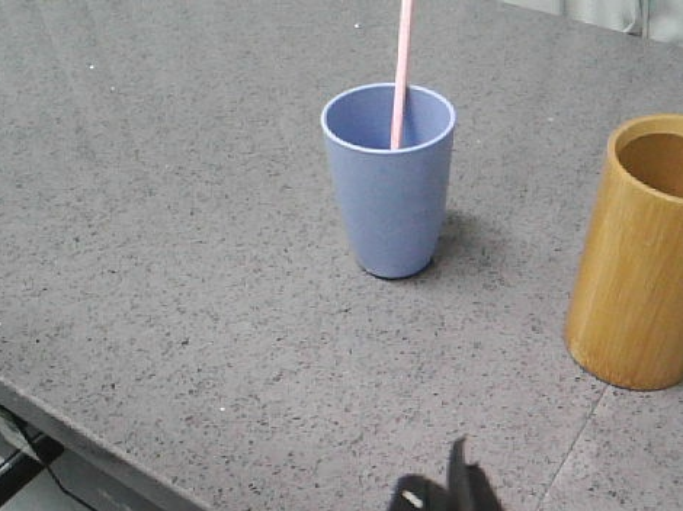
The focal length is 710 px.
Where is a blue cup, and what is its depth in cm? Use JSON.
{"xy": [391, 192], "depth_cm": 41.3}
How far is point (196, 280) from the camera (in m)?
0.475
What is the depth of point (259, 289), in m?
0.471
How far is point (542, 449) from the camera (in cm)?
38.7
